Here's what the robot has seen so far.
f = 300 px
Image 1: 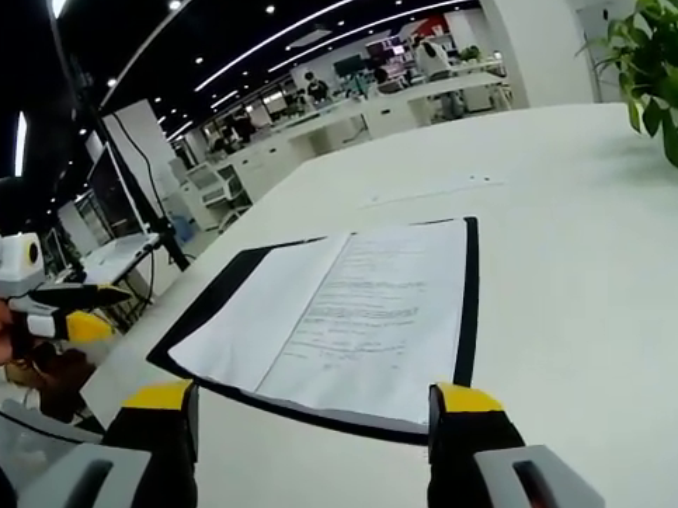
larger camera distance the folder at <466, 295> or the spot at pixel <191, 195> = the spot at pixel <191, 195>
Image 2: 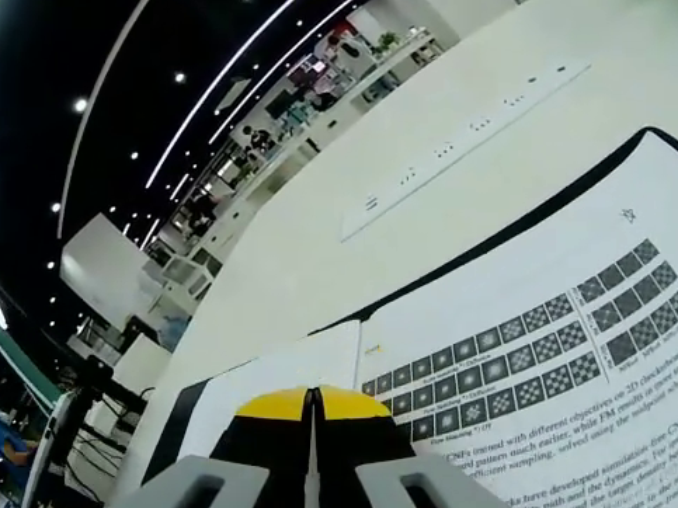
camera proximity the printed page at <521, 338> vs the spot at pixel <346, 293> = the printed page at <521, 338>
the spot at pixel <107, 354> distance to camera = 368.1 centimeters
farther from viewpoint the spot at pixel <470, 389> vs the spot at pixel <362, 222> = the spot at pixel <362, 222>
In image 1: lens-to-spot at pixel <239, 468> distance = 20.8 centimeters
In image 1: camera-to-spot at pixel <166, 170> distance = 359.1 centimeters
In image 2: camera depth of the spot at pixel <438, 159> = 24.8 centimeters
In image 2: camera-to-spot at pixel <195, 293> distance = 299.2 centimeters
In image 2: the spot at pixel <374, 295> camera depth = 18.4 centimeters
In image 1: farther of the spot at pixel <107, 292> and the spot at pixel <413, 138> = the spot at pixel <413, 138>
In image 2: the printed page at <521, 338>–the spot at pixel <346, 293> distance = 13.7 centimeters
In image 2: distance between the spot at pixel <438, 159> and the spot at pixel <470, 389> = 21.2 centimeters
